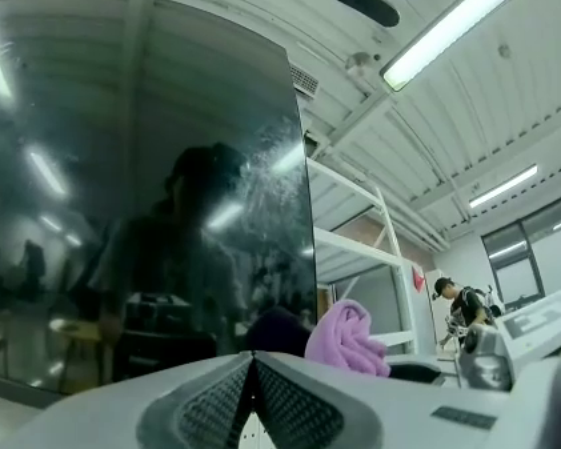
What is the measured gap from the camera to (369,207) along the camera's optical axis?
4.475ft

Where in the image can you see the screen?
[88,204]

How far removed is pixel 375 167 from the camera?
2417 millimetres

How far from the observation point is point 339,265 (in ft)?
3.717

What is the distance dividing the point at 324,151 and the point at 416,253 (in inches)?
112.49

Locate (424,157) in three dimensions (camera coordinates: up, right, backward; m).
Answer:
(0.860, 1.794, -2.291)

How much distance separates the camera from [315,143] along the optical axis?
1747 mm

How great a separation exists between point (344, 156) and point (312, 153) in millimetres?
653

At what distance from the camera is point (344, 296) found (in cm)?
142.9

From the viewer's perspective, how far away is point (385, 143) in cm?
211.5

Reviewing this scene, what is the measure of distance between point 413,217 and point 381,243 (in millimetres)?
1742

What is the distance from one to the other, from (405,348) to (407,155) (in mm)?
2142

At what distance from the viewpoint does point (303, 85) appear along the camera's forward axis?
1340 millimetres

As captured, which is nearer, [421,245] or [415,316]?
[415,316]

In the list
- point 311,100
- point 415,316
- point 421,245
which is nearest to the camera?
point 415,316

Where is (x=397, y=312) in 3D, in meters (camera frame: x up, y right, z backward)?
(-0.536, 0.771, -1.152)

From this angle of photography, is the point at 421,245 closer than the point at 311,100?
No

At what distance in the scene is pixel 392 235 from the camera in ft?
4.180
